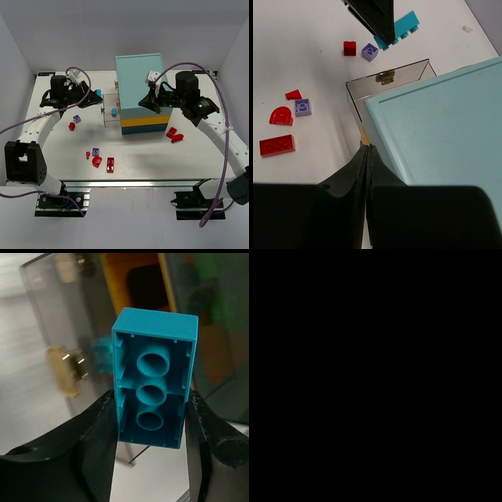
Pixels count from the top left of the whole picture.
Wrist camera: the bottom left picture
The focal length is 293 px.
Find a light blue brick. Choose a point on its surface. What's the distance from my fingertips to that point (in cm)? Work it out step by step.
Where the fingertips would meet: pixel (151, 396), depth ~ 14.9 cm
Light blue brick: pixel (153, 377), depth ~ 11.9 cm
Forward = object depth - fingertip depth = 11.9 - 14.9 = -3.0 cm
Right of the fingertips ~ 0.2 cm
Down from the fingertips ~ -1.1 cm
Straight-line distance = sqrt(forward**2 + right**2 + down**2) = sqrt((-3.0)**2 + 0.2**2 + (-1.1)**2) = 3.2 cm
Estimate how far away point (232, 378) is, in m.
0.23
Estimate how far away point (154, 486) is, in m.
0.46
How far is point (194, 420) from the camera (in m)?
0.10
